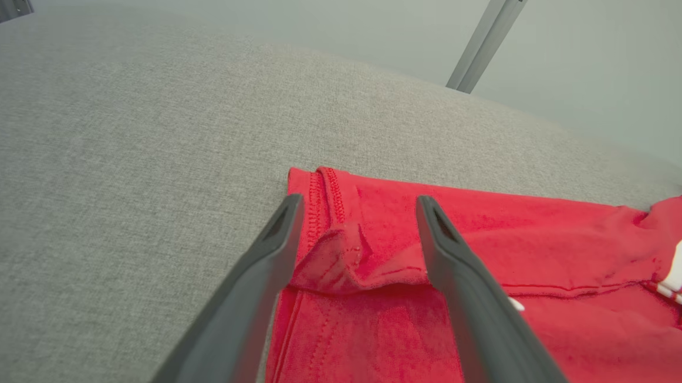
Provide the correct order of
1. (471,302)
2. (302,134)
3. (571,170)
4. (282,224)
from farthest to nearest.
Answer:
(571,170) > (302,134) > (282,224) > (471,302)

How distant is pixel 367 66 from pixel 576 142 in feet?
0.957

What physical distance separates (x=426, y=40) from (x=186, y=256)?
65.5 cm

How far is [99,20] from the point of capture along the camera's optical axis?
0.282 meters

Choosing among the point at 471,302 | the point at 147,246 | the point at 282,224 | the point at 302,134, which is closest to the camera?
the point at 471,302

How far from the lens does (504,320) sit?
0.061 metres

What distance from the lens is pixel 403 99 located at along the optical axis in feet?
0.998

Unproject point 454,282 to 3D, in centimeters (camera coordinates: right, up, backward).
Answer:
(3.0, -2.4, -7.3)

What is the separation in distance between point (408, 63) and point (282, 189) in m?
0.589

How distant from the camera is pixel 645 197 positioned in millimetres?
296

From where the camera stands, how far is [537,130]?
35.0cm

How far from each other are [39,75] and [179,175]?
0.151 meters

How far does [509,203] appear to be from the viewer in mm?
207

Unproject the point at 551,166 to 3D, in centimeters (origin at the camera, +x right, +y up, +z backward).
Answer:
(21.7, 2.5, -28.2)

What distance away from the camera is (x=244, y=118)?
215 mm

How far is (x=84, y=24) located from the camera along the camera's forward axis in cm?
26.9

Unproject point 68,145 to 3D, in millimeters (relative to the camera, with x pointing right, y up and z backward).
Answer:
(-160, 27, -165)

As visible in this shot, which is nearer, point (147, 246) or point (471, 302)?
point (471, 302)

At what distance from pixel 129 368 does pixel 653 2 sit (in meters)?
0.956

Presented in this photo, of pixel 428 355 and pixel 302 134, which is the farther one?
pixel 302 134

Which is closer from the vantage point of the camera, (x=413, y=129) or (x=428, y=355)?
(x=428, y=355)

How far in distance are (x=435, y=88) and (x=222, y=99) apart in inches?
10.46

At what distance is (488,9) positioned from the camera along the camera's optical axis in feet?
1.851
